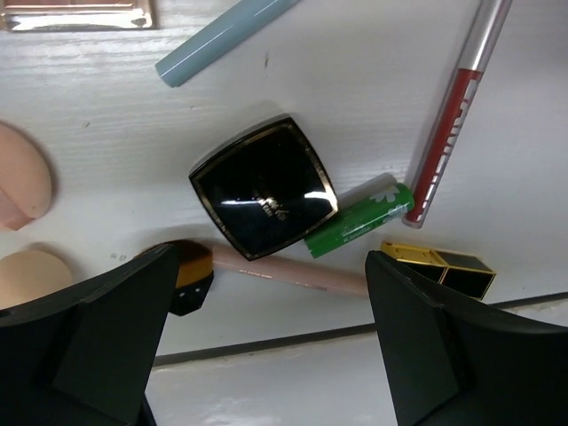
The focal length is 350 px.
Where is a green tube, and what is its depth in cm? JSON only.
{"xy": [389, 204], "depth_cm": 20.0}
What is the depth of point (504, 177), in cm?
22.0
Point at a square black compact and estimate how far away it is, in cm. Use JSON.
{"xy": [263, 186], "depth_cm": 18.3}
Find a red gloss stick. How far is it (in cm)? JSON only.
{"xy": [492, 12], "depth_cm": 17.8}
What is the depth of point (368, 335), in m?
0.26
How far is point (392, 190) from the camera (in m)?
0.20
